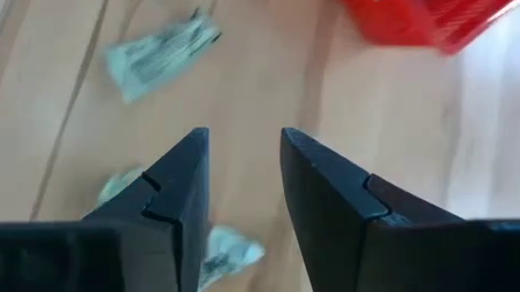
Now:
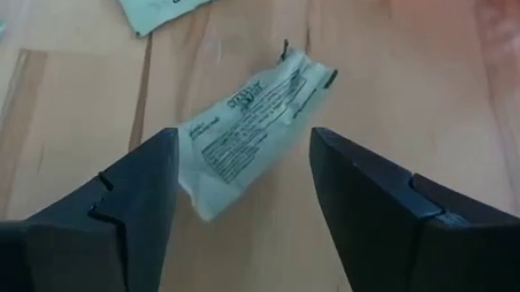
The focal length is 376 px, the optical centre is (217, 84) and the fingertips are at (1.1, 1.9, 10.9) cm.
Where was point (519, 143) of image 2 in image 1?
[311, 100]
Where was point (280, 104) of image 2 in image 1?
[183, 46]
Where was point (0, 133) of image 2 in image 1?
out of view
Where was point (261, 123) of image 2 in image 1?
[169, 55]
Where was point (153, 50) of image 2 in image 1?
out of view
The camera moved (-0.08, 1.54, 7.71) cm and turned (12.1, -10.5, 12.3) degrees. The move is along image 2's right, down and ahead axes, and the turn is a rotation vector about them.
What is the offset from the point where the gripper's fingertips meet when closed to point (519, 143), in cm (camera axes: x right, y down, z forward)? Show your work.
Same point in image 1: (311, 100)
Lens distortion: small
With the camera's turn undone = (311, 100) rotated by (-12.1, 10.5, -12.3) degrees = (403, 154)
Disparity in x = 403 - 519 = -116 px
Pixels from centre = 403 - 217 = 186 px
Depth = (focal length * move right - pixels from centre * move ahead) / disparity = (376 * (-0.08) - 186 * 7.71) / (-116) = (-30.08 - 1434.06) / (-116) = -1464.14 / (-116) = 12.6 cm
Right of the camera: about 10.3 cm
Down from the camera: about 2.0 cm
From the fingertips = (right, down, depth) - fingertips = (10.3, 2.0, 12.6) - (1.1, 1.9, 10.9) = (9.2, 0.1, 1.7) cm
Would the fingertips close on that exact spot? no
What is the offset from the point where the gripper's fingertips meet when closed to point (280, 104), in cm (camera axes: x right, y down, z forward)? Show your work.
Same point in image 1: (183, 46)
Lens distortion: small
With the camera's turn undone = (183, 46) rotated by (-12.1, 10.5, -12.3) degrees = (253, 126)
Disparity in x = 253 - 280 = -27 px
Pixels from centre = 253 - 217 = 36 px
Depth = (focal length * move right - pixels from centre * move ahead) / disparity = (376 * (-0.08) - 36 * 7.71) / (-27) = (-30.08 - 277.56) / (-27) = -307.64 / (-27) = 11.4 cm
Right of the camera = (x - centre x) * depth / focal length = (280 - 217) * 11.4 / 376 = 1.9 cm
Down from the camera = (y - centre y) * depth / focal length = (104 - 84) * 11.4 / 376 = 0.6 cm
From the fingertips = (right, down, depth) - fingertips = (1.9, 0.6, 11.4) - (1.1, 1.9, 10.9) = (0.8, -1.3, 0.5) cm
Would the fingertips close on that exact spot? maybe
